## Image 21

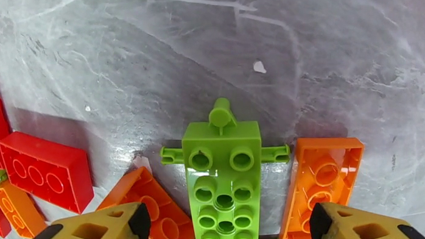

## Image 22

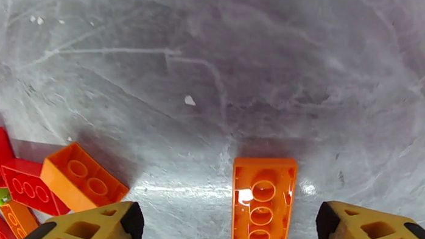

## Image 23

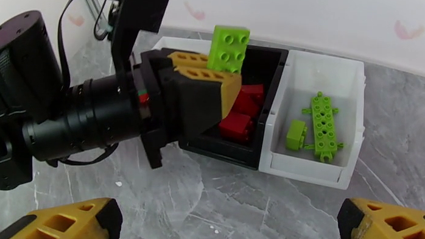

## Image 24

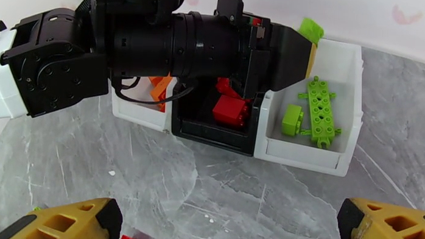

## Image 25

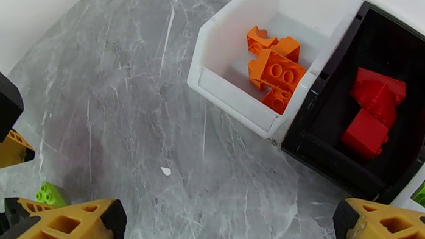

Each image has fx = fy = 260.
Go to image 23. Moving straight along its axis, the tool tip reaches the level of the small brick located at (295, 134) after 214 mm.
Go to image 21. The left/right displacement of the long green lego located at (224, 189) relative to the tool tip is 3 mm left.
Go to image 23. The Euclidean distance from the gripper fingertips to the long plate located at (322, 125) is 296 mm.
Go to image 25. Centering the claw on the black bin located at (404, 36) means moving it 193 mm right and 34 mm up.
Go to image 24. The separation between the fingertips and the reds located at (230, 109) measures 267 mm.
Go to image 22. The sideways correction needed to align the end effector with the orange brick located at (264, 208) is 18 mm right.
